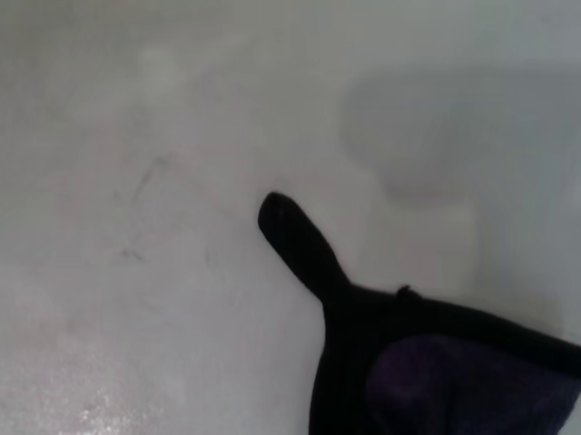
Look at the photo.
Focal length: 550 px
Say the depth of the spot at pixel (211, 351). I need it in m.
0.206
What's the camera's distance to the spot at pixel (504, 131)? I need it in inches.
9.0
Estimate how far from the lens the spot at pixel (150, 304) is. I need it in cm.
20.5
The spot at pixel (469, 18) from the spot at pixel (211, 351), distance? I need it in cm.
17.0
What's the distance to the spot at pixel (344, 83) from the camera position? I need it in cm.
22.1
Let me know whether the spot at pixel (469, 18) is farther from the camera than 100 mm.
yes
